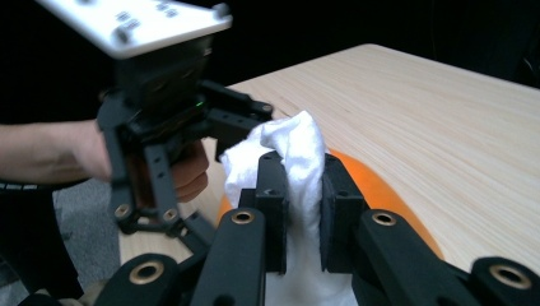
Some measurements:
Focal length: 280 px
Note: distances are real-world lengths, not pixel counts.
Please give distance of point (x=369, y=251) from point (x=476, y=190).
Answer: Roughly 28.4 centimetres.
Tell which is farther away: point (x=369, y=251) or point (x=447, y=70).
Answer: Point (x=447, y=70).
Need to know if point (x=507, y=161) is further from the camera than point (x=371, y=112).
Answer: No.
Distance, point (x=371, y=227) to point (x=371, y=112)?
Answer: Roughly 38.0 centimetres.
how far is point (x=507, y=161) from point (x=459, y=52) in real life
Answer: Roughly 144.3 centimetres.
